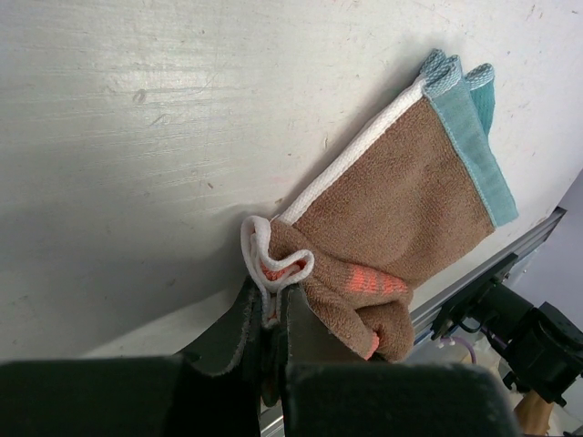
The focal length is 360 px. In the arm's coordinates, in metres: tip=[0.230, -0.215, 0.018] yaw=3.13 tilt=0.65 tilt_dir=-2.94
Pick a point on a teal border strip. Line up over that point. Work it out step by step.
Teal border strip: at (446, 90)
Where the gripper would land: (263, 264)
Offset right in the image ≈ 0.081 m
Offset up in the image ≈ 0.064 m
Image right, in the arm's axes = (cos(yaw), sin(yaw)) = (cos(3.13), sin(3.13)) = (-1.000, 0.012)
Image up, in the arm's axes = (-sin(yaw), cos(yaw)) = (-0.012, -1.000)
Move = offset right × image right + offset up × image up = 0.081 × (-1.000, 0.012) + 0.064 × (-0.012, -1.000) = (-0.082, -0.063) m
New position = tip + move = (0.230, -0.215) + (-0.082, -0.063) = (0.148, -0.278) m
Length of the move = √((-0.082)² + (-0.063)²) = 0.103 m
Already lined up (within 0.02 m)? 0.103 ≥ 0.02, so no
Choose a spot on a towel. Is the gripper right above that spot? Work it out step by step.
Towel: at (415, 191)
Where the gripper would land: (263, 264)
Offset right in the image ≈ 0.079 m
Offset up in the image ≈ 0.015 m
Image right, in the arm's axes = (cos(yaw), sin(yaw)) = (cos(3.13), sin(3.13)) = (-1.000, 0.012)
Image up, in the arm's axes = (-sin(yaw), cos(yaw)) = (-0.012, -1.000)
Move = offset right × image right + offset up × image up = 0.079 × (-1.000, 0.012) + 0.015 × (-0.012, -1.000) = (-0.079, -0.014) m
New position = tip + move = (0.230, -0.215) + (-0.079, -0.014) = (0.151, -0.229) m
Length of the move = √((-0.079)² + (-0.014)²) = 0.080 m
Lined up (within 0.02 m)? 0.080 ≥ 0.02, so no
